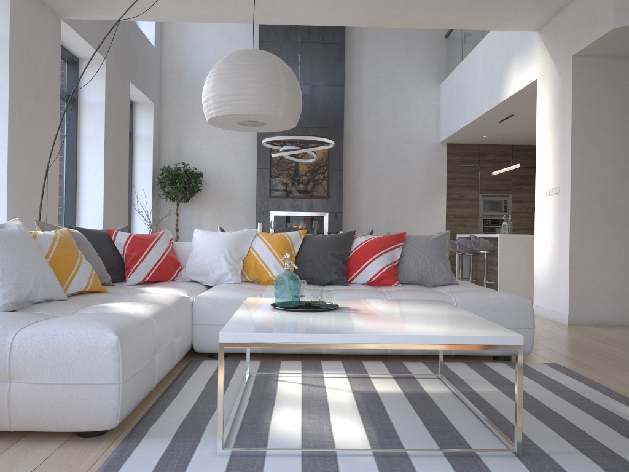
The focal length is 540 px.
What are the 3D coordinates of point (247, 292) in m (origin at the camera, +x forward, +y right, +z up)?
(3.48, -0.43, -0.36)

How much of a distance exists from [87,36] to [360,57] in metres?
4.98

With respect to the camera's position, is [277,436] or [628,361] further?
[628,361]

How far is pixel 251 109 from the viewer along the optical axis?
3015mm

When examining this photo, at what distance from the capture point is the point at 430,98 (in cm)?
983

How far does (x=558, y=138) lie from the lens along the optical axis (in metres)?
5.29

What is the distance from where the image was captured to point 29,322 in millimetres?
2210

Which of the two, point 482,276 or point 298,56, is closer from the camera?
point 482,276

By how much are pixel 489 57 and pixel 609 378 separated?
5249 mm

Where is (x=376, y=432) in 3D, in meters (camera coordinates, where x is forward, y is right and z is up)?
(2.17, 0.25, -0.78)

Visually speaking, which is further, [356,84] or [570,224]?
[356,84]

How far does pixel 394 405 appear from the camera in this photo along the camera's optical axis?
252 cm

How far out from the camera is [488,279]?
306 inches

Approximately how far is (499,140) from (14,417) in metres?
8.92

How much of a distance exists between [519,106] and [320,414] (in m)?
5.84

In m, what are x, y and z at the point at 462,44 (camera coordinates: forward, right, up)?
(8.85, 2.40, 3.11)

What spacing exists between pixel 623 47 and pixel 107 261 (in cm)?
469

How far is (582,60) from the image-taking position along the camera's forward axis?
16.6 feet

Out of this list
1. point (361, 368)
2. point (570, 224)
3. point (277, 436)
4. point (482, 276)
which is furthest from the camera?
point (482, 276)

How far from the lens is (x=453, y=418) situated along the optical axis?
2.36 meters

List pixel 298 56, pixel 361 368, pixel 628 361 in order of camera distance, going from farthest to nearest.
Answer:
pixel 298 56
pixel 628 361
pixel 361 368

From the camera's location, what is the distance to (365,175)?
9804mm

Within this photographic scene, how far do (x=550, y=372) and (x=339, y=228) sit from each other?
6413 millimetres
